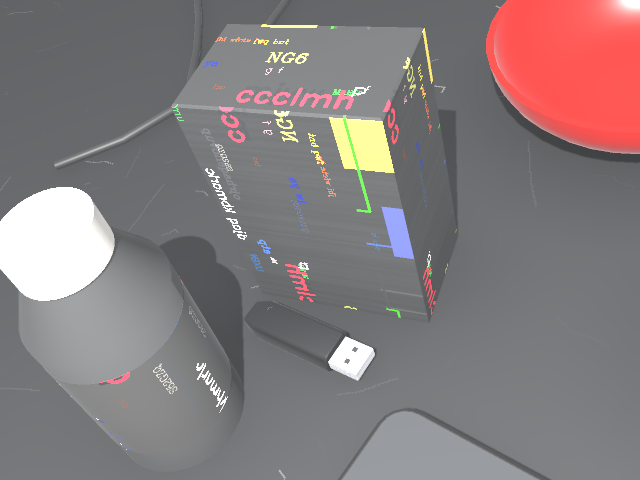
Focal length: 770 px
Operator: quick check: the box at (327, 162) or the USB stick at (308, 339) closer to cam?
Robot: The box.
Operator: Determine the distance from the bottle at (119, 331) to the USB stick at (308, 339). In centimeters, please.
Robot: Approx. 8.3 cm.
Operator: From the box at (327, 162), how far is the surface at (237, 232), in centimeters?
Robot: Approx. 6.2 cm.
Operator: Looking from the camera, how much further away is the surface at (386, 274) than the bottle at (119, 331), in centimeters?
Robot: Approx. 5.2 cm.
